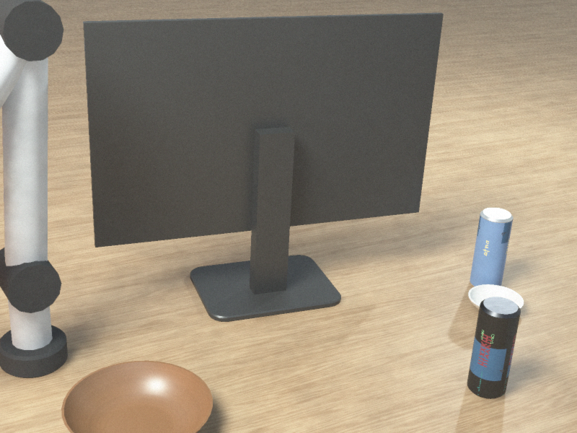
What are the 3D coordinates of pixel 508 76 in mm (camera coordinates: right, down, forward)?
(698, -444, 2712)

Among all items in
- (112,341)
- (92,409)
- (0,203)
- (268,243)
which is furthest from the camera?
(0,203)

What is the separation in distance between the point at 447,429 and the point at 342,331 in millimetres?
255

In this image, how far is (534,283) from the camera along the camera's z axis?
146.7cm

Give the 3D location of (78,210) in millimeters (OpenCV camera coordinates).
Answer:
(-406, -12, 1645)

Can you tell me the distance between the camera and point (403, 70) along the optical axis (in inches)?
51.93

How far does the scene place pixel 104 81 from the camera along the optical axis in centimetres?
116.9

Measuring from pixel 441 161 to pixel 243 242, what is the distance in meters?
0.64

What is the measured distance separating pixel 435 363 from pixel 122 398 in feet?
1.46

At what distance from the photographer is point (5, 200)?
3.523ft

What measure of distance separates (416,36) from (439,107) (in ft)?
3.58

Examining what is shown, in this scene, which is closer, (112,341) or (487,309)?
(487,309)

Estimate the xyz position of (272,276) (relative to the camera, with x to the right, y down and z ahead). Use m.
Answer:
(-0.026, 0.096, 1.363)

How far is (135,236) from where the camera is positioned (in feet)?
4.20

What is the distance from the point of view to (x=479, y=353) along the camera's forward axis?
1138 millimetres

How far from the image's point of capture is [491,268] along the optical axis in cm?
140.9

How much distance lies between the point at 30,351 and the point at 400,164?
2.100ft

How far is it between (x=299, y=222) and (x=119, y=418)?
44.6cm

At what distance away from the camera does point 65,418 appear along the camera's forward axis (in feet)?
3.34

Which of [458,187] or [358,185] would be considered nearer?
[358,185]

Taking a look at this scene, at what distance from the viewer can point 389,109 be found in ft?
4.39

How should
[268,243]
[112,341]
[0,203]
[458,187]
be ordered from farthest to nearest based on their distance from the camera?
[458,187] > [0,203] > [268,243] > [112,341]

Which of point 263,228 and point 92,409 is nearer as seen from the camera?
point 92,409
